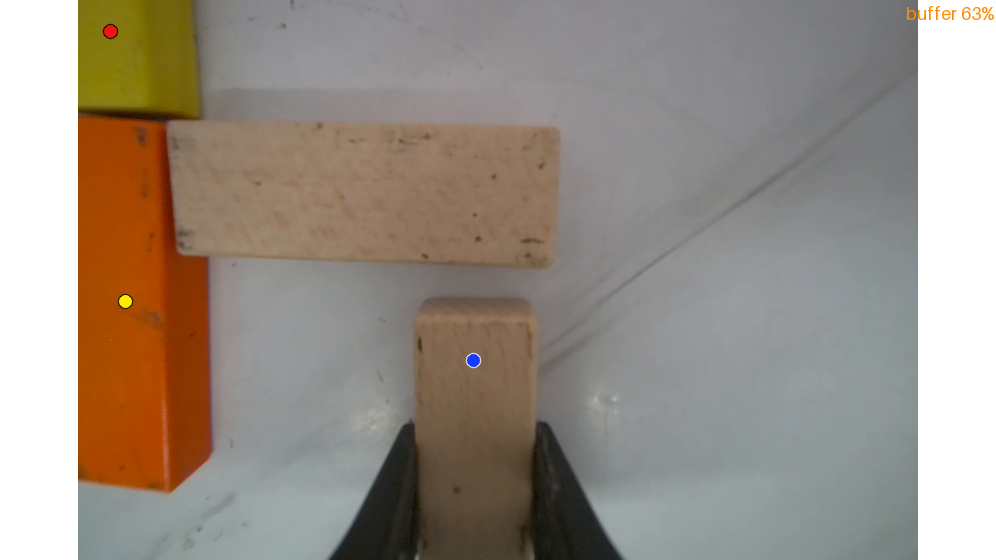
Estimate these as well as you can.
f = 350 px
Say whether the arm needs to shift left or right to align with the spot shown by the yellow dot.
left
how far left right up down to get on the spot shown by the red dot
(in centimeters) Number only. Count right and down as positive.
(-8.1, -9.4)
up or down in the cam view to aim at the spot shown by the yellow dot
up
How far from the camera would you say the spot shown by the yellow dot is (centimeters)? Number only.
8.4
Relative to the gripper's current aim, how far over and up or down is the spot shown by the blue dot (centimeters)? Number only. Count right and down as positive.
(0.0, -3.3)
